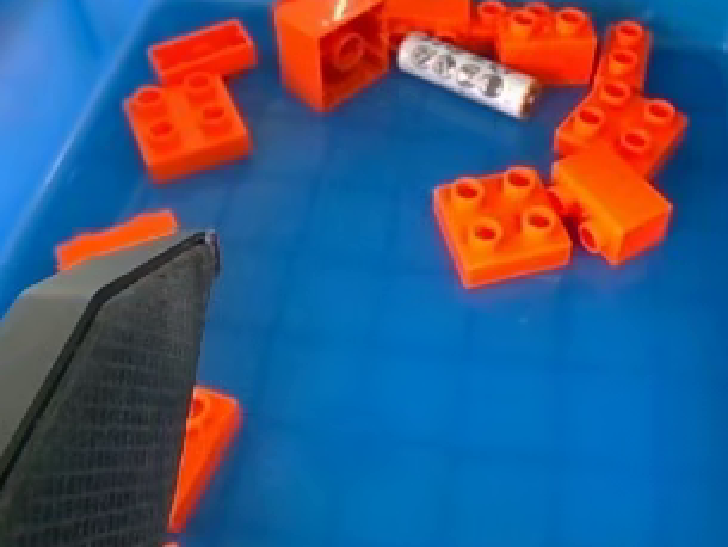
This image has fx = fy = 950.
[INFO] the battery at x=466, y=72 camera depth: 28.0 centimeters
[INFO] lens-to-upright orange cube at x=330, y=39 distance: 27.9 centimeters
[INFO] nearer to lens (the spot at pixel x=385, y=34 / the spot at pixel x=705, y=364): The spot at pixel x=705, y=364
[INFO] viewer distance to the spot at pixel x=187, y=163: 27.2 centimeters
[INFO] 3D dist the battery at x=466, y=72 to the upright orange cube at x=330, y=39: 4.2 centimeters
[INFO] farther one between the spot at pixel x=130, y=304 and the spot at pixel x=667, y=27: The spot at pixel x=667, y=27
